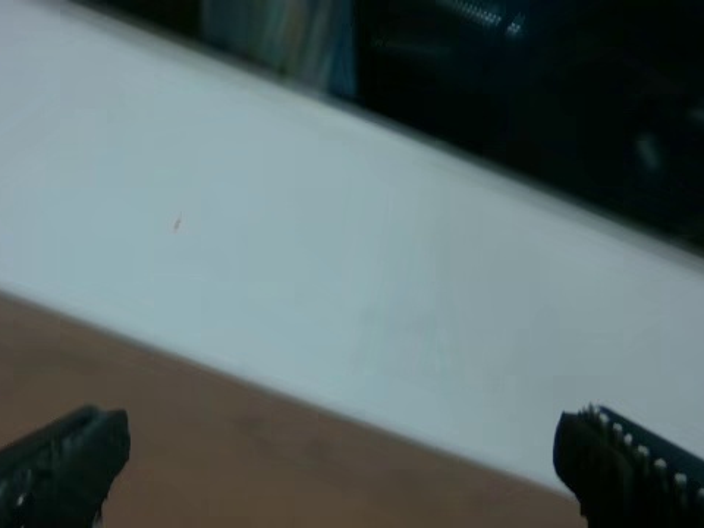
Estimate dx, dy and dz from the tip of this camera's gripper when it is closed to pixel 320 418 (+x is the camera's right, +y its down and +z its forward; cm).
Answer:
(-3.7, 15.8, 49.6)

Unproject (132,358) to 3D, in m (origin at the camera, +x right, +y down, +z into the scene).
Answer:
(-0.256, 0.110, 0.550)

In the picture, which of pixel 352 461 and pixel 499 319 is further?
pixel 499 319

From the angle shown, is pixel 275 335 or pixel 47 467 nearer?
pixel 47 467

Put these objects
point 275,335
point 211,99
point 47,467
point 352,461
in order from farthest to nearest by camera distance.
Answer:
1. point 275,335
2. point 211,99
3. point 352,461
4. point 47,467

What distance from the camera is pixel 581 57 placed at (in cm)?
62.1

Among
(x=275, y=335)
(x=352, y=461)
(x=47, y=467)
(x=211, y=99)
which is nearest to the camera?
(x=47, y=467)

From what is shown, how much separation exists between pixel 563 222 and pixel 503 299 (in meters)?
0.12

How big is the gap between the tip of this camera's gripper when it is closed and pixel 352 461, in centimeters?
47.5

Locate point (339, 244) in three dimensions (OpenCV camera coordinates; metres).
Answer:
(-0.016, -0.025, 0.598)

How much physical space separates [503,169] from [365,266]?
0.738 ft

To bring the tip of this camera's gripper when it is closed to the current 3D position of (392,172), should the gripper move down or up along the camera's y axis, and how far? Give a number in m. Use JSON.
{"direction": "up", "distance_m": 0.146}

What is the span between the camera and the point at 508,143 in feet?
2.06

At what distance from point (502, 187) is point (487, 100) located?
0.12 meters

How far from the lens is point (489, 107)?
2.034 ft

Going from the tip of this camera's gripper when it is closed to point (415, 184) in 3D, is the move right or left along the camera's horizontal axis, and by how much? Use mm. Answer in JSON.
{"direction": "right", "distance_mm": 81}

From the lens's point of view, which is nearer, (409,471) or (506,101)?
(409,471)

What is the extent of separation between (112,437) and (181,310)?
0.54m

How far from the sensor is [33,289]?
0.60 m

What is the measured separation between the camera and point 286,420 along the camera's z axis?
0.56m

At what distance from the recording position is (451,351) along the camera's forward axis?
2.055ft

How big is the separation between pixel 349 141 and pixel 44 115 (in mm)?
371

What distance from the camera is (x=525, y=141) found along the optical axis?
629mm

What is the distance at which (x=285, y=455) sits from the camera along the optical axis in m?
0.49

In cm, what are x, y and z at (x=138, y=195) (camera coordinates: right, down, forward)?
(-26.4, -8.4, 58.3)

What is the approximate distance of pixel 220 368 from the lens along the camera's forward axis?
60.7 cm

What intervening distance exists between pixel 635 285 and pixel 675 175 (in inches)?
6.58
